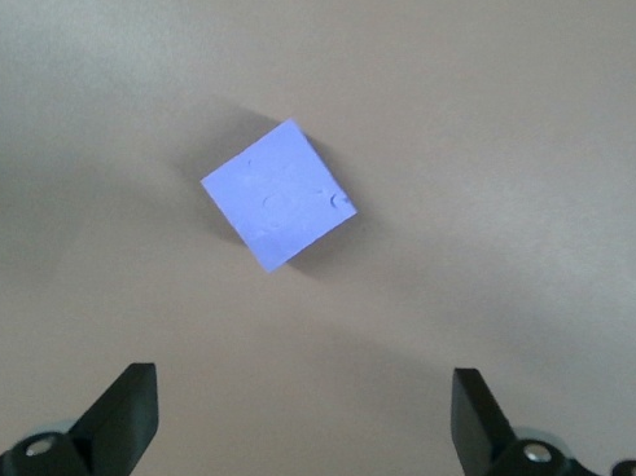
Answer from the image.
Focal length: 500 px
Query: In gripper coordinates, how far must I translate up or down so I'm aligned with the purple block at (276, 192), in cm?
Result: up by 5.9
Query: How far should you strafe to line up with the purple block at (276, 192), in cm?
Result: left by 2.3
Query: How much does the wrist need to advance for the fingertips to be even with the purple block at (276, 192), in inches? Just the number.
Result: 4.5
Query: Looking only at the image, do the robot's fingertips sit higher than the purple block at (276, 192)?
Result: no
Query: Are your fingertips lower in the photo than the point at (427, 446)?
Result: no
